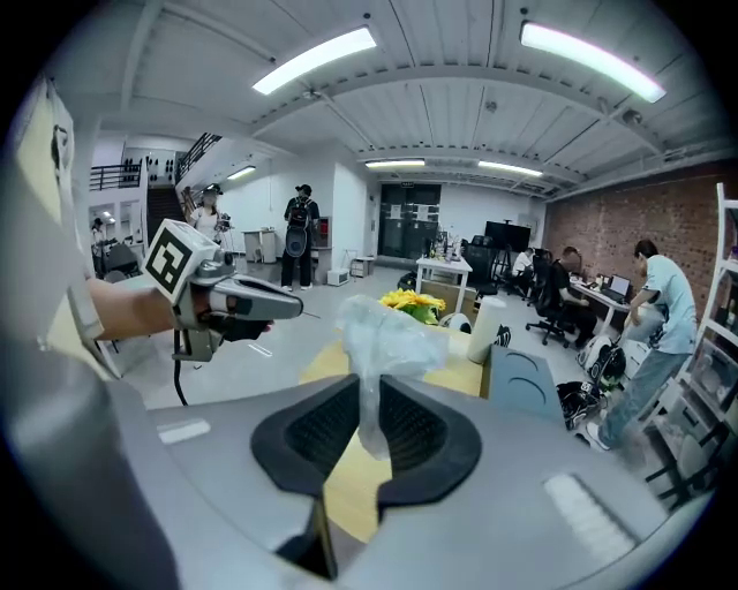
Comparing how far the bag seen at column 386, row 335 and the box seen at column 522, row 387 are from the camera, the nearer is the bag.
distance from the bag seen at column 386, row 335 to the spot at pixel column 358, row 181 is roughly 4.57 meters
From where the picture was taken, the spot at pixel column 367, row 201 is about 4.41 meters away.
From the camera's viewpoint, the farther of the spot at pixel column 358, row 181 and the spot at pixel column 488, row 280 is the spot at pixel column 358, row 181.
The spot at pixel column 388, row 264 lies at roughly 5.19 meters from the camera.
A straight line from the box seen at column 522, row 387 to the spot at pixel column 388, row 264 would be 5.04 meters long.
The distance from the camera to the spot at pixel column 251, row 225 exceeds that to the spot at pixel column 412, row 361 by 3.95 meters.
